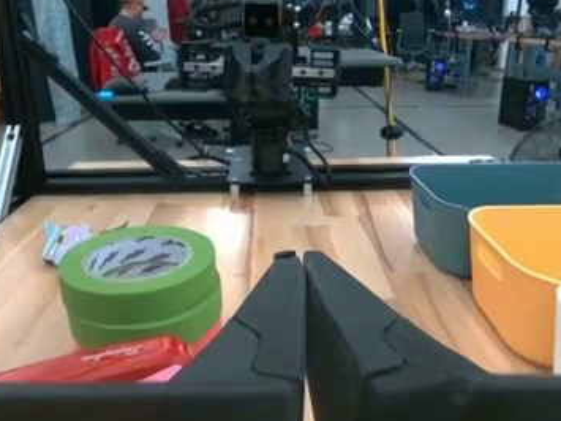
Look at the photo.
Where does the green tape roll at (139,276) sit, left or right, with respect to the gripper?
left
Based on the wrist camera, what up or down move of the end effector aligns it with the green tape roll at (139,276)? Use mm.
down by 135
Suppose you drive the end effector forward by 100 mm. Would you still come up short of the green tape roll at (139,276)?
yes
